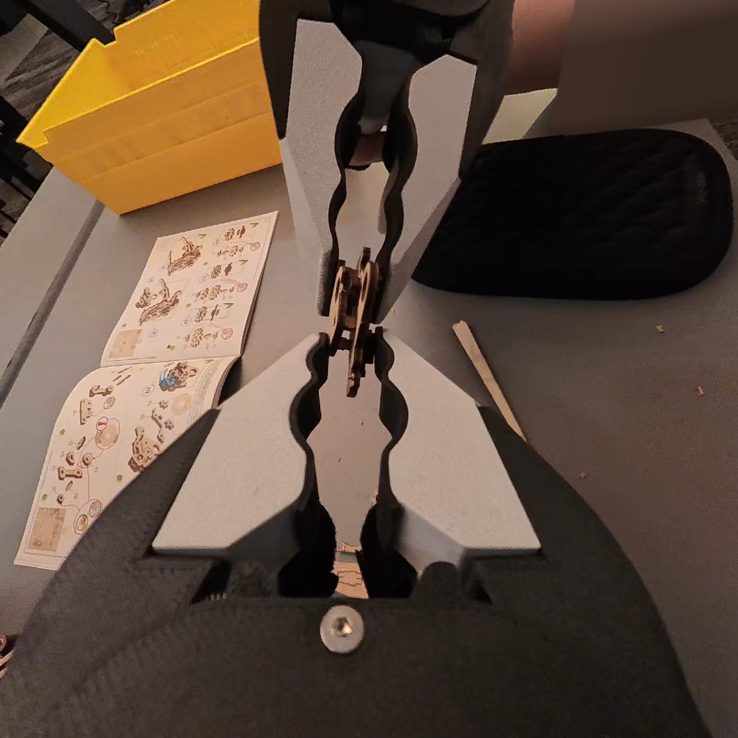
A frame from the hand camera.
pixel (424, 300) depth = 254 millimetres
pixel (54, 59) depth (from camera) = 3861 millimetres
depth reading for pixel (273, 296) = 297 millimetres
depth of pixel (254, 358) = 272 millimetres
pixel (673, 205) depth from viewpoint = 213 millimetres
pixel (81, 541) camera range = 63 millimetres
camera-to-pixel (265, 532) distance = 66 millimetres
